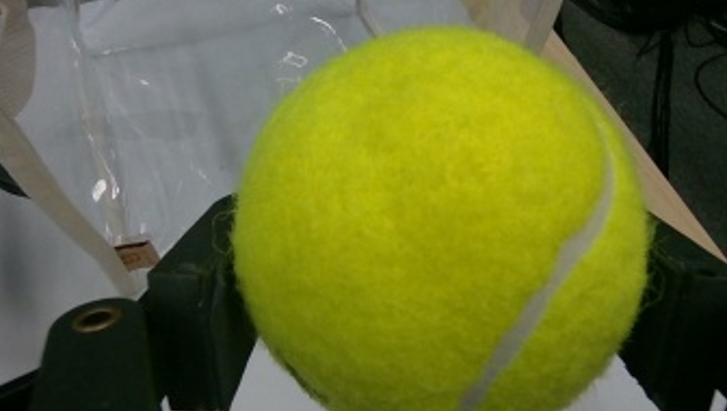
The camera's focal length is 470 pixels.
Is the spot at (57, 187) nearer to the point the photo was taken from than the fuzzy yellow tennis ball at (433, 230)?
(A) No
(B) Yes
A

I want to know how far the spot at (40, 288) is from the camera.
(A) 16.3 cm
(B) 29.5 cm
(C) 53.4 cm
B

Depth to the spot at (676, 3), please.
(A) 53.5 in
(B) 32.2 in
A

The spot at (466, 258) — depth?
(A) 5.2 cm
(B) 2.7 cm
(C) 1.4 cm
A

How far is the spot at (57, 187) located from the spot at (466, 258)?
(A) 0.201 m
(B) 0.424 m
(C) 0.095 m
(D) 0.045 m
A

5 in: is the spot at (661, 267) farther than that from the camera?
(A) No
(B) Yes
A

